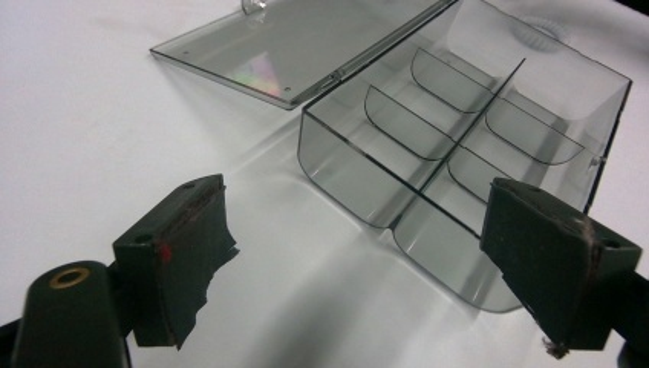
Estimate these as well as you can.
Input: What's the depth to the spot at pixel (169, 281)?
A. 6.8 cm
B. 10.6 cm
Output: A
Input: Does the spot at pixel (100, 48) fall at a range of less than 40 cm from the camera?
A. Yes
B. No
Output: A
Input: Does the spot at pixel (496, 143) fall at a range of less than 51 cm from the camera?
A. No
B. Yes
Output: B
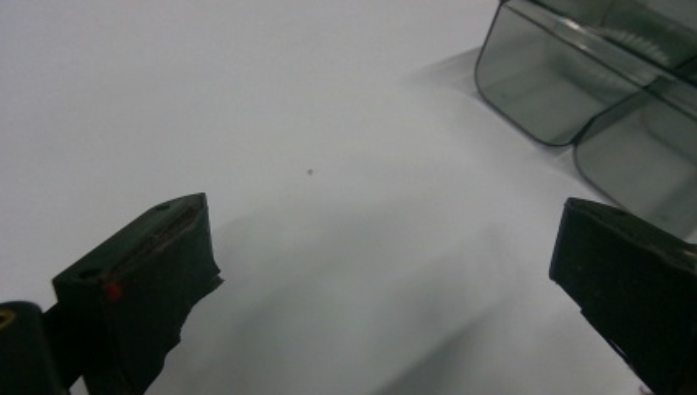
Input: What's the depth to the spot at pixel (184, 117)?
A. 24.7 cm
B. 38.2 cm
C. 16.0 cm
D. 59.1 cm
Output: C
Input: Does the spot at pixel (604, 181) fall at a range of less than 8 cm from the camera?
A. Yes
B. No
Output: B
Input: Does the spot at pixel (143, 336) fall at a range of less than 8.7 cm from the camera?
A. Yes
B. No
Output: A
